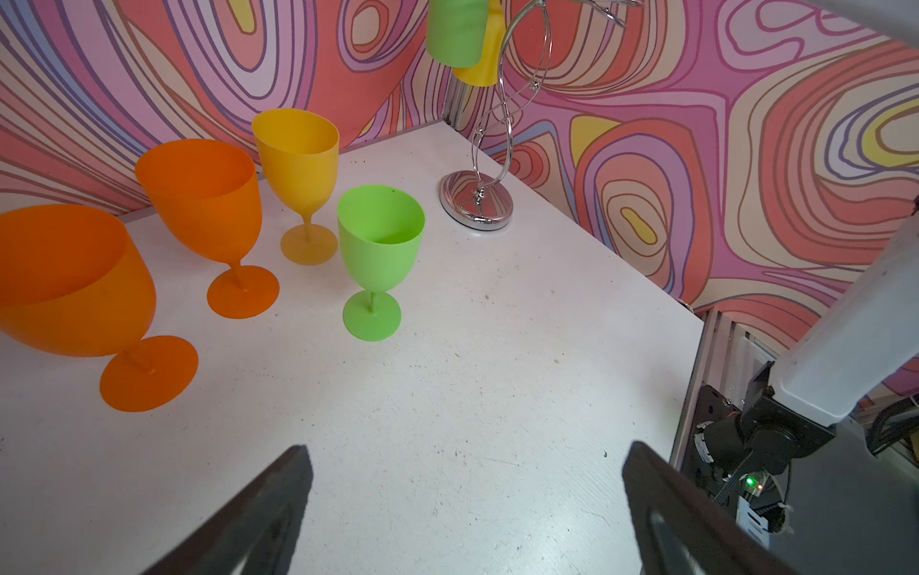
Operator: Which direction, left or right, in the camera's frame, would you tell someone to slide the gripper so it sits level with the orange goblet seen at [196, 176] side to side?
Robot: Left
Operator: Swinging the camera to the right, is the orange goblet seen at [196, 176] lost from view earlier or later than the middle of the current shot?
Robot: Earlier
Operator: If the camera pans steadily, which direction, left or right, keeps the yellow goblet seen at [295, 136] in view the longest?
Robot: Left
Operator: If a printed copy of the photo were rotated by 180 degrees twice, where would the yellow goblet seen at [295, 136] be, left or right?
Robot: Left
